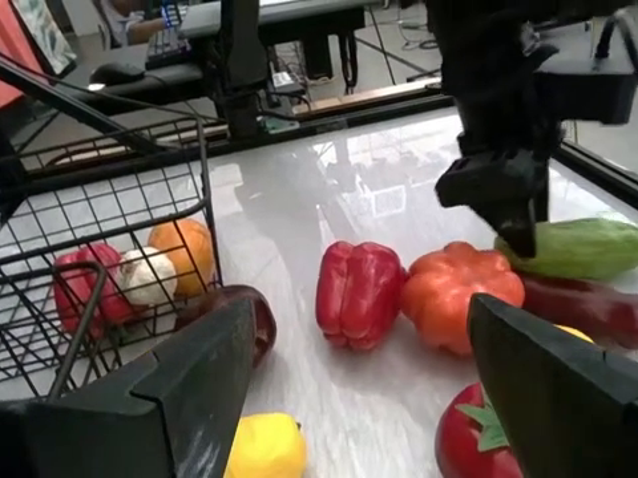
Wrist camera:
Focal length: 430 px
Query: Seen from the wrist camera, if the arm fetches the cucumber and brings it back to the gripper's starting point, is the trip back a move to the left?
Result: yes
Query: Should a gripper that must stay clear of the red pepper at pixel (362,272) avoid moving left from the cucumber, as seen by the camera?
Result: yes
